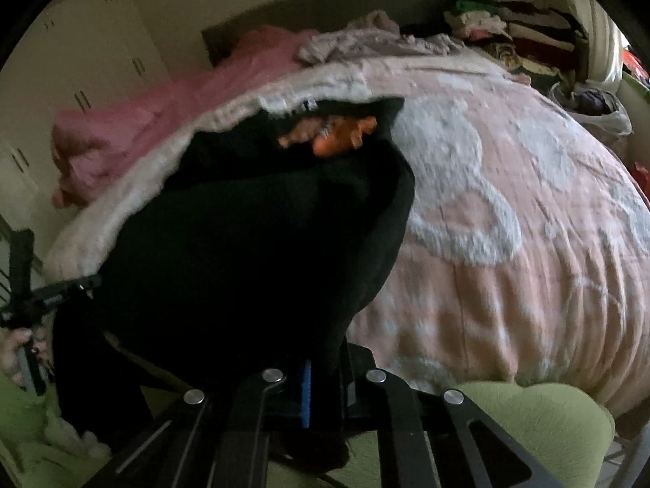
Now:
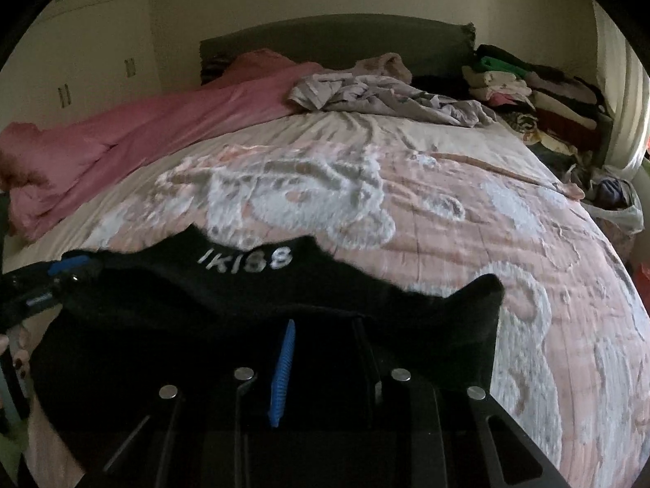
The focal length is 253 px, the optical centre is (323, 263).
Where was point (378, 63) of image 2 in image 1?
[367, 21]
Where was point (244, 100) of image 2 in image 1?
[262, 64]
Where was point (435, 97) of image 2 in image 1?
[411, 37]
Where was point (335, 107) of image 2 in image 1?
[334, 57]
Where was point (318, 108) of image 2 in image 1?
[322, 61]
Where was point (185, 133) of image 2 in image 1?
[221, 93]
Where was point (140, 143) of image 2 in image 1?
[184, 107]
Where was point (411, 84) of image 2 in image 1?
[395, 32]
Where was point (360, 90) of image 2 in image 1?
[352, 42]
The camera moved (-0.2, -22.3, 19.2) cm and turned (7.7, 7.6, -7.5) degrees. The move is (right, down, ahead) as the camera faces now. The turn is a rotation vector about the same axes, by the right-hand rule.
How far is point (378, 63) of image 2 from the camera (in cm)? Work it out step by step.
Same point in image 1: (367, 21)
Lens distortion: too large to triangulate
Estimated depth ≈ 112.4 cm
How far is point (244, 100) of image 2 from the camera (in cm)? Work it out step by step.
Same point in image 1: (262, 64)
Lens distortion: too large to triangulate
Estimated depth ≈ 69.4 cm
